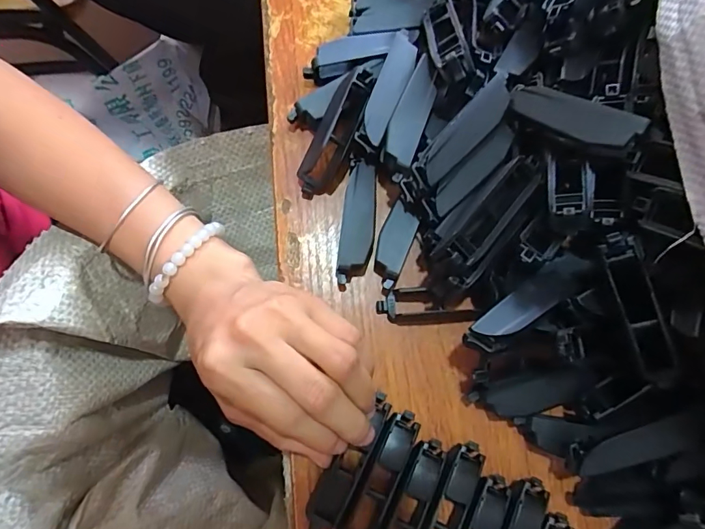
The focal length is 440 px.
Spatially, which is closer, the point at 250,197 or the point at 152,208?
the point at 152,208

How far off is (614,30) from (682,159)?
0.09 meters

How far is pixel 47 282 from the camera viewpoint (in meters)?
0.27

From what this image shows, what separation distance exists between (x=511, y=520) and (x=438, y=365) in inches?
3.29

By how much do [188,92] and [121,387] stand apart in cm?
51.7

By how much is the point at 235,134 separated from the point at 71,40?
1.445 feet

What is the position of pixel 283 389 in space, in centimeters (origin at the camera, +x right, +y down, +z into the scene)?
(-3.1, 5.6, 19.8)

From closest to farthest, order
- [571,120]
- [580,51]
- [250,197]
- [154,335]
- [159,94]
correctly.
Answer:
[571,120] → [580,51] → [154,335] → [250,197] → [159,94]

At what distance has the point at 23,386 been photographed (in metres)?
0.28

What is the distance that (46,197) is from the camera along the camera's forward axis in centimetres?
26.6

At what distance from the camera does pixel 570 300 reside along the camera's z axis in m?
0.22

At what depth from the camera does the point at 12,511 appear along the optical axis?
25.2 cm

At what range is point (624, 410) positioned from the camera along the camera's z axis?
0.23 m

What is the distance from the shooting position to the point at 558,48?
0.24m

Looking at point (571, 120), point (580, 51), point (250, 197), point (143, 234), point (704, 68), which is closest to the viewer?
point (704, 68)

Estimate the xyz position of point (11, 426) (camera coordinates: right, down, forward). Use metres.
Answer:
(-0.209, 0.099, 0.272)

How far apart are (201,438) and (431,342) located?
27.6 cm

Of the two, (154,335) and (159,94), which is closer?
(154,335)

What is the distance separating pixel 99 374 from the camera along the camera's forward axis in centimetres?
31.8

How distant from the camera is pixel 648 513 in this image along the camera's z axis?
22.6 cm

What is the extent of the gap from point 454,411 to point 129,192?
0.751 feet

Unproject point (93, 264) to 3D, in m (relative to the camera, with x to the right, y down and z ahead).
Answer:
(-0.172, 0.000, 0.295)

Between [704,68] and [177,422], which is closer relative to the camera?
[704,68]
